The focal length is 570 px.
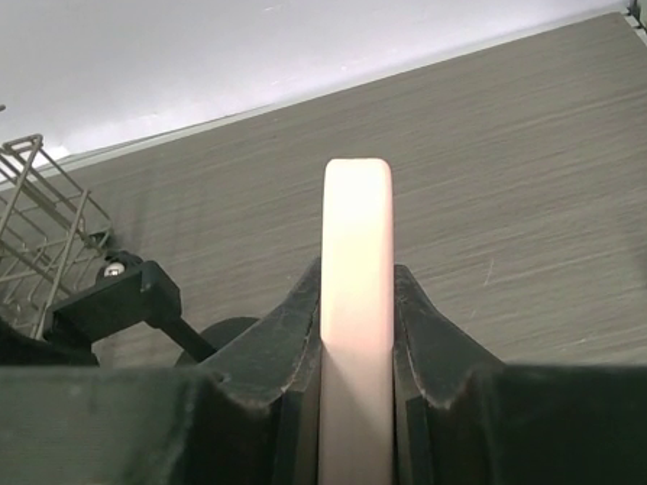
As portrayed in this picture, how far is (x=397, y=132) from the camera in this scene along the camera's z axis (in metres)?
0.62

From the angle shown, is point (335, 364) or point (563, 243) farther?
point (563, 243)

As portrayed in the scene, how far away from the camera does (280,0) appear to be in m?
0.66

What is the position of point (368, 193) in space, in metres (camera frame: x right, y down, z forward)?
(0.008, -0.009, 0.099)

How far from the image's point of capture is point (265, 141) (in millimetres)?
690

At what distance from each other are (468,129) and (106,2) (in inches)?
17.15

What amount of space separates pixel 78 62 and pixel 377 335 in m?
0.73

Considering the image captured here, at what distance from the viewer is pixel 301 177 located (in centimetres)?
63.1

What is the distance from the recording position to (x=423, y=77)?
0.67m

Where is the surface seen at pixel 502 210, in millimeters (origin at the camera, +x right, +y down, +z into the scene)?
(168, -30, 519)

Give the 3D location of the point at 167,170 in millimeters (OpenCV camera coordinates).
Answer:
(-193, -91, 717)

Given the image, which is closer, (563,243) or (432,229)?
(563,243)

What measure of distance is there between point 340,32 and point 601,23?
1.023 feet

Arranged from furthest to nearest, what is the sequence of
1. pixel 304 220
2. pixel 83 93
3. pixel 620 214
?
1. pixel 83 93
2. pixel 304 220
3. pixel 620 214

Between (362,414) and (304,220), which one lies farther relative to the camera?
(304,220)

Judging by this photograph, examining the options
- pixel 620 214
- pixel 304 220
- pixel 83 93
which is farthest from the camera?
pixel 83 93

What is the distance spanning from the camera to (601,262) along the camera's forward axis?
455 mm

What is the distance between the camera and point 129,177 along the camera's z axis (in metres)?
0.73

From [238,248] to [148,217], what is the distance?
0.14 meters

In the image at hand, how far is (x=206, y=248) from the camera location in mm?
614

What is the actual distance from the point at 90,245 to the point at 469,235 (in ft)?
1.30

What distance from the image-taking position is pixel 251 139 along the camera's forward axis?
700 mm

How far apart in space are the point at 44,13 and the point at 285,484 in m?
0.73
